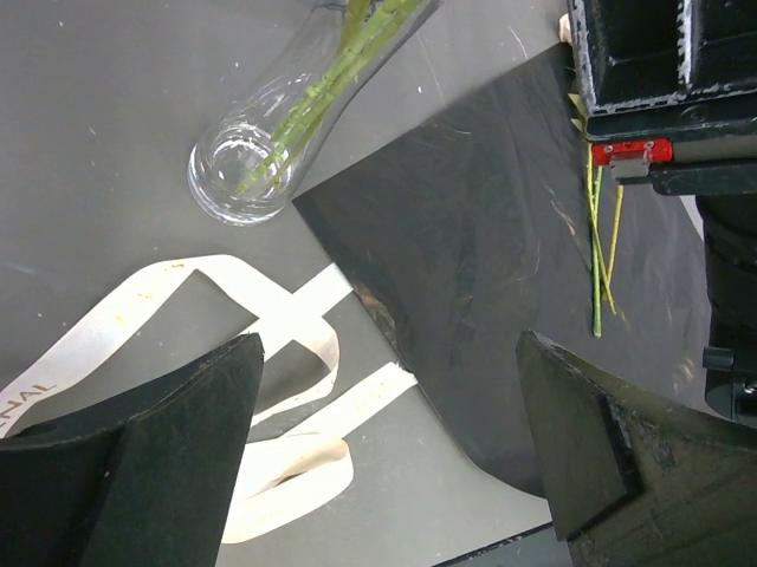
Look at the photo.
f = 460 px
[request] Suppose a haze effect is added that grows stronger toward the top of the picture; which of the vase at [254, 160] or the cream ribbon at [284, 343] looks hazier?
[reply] the vase
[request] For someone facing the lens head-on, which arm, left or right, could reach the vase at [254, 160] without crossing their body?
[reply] right
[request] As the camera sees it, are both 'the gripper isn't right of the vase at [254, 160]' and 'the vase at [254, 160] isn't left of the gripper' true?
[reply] no
